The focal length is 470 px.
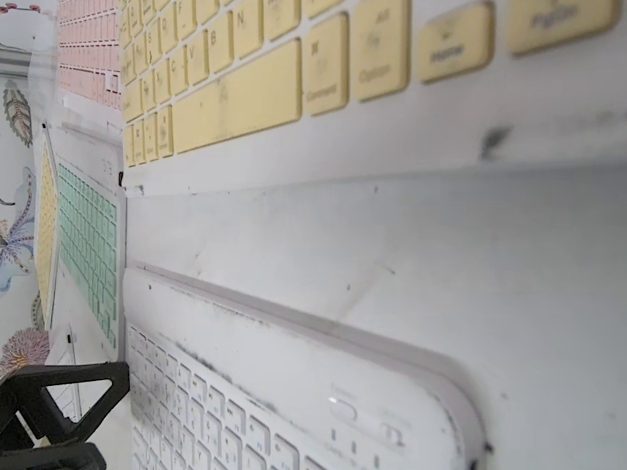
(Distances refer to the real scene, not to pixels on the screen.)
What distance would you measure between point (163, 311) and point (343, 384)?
5.62 inches

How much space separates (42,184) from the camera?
57.6 centimetres

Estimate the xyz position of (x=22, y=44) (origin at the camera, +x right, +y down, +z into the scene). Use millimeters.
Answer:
(-464, -282, 706)

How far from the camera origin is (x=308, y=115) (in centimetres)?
11.6

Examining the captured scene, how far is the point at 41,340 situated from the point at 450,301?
2.590 feet

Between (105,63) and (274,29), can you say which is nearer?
(274,29)

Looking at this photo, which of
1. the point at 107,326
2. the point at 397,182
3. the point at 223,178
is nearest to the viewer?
the point at 397,182

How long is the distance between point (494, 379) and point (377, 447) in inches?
1.30

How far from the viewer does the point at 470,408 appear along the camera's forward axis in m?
0.101

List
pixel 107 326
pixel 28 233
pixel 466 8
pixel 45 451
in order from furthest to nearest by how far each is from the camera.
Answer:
pixel 28 233 → pixel 107 326 → pixel 45 451 → pixel 466 8

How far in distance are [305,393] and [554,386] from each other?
0.220 ft

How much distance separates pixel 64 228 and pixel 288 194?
40.9 cm

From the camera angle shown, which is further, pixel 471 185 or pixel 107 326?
pixel 107 326

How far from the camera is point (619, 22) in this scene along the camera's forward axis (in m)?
0.066

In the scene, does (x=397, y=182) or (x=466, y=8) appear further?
(x=397, y=182)

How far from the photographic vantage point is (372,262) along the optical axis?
12.3 centimetres

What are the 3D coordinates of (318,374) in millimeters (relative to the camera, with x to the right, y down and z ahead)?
(1, 37, 130)

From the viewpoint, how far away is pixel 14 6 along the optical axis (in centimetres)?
61.9

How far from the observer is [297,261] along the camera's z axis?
0.486ft

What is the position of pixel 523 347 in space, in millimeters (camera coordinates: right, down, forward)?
(39, 20, 93)

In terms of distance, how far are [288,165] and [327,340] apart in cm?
4.6

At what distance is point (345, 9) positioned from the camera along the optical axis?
0.345 feet

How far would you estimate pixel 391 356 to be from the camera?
0.118m
